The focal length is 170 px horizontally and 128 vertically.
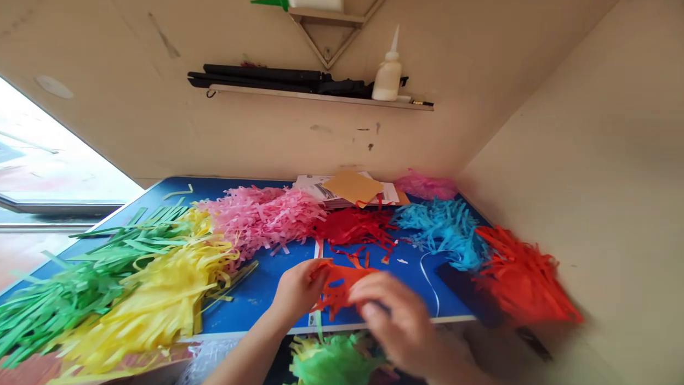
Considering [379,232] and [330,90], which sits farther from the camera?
[379,232]

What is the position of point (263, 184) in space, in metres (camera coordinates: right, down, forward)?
(-0.359, -0.050, 0.805)

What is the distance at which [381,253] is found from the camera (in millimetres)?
477

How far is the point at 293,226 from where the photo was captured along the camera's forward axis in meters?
0.500

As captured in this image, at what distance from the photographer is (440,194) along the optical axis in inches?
24.80

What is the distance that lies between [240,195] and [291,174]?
0.834 feet

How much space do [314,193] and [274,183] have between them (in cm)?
30.8

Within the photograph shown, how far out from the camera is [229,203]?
504 mm

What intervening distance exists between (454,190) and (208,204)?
0.865m

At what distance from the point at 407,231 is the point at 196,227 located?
0.612m

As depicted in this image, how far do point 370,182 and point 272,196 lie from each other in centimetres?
35.3

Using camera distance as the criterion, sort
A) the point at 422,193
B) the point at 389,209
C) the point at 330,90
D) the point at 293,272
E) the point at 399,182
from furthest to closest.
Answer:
the point at 399,182
the point at 422,193
the point at 389,209
the point at 330,90
the point at 293,272

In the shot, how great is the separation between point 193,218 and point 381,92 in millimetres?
669

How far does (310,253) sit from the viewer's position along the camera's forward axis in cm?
47.6

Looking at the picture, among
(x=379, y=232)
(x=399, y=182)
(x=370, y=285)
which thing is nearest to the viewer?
(x=370, y=285)

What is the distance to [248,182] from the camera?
0.791m

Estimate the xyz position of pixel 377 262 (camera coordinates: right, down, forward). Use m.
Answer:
(0.095, 0.249, 0.457)

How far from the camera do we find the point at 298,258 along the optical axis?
0.461m

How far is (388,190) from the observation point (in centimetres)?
66.6

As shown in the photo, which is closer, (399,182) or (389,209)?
(389,209)

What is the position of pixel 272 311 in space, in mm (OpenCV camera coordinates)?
(-103, 236, 260)

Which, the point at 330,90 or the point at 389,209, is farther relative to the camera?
the point at 389,209

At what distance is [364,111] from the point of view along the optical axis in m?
0.515
